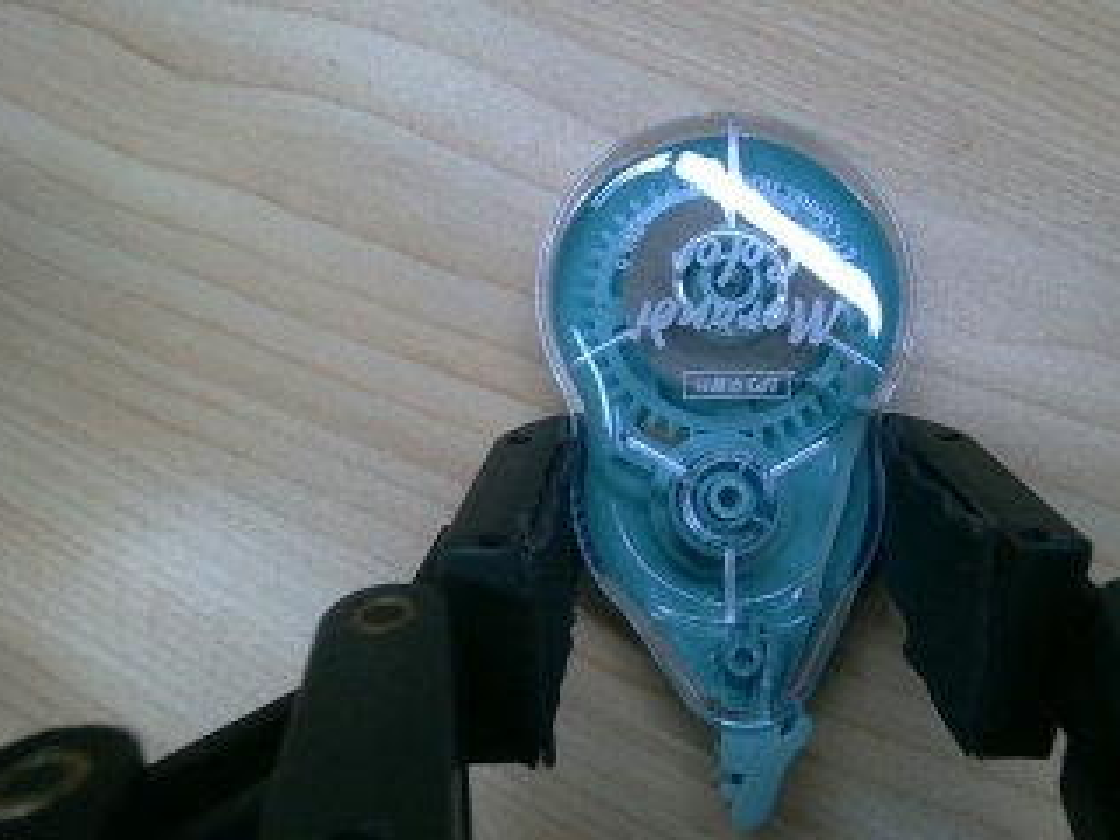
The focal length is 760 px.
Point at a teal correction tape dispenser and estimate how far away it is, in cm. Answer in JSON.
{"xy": [726, 271], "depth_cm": 9.2}
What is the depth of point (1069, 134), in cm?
12.1
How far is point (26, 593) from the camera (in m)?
0.11
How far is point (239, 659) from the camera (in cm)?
10.9
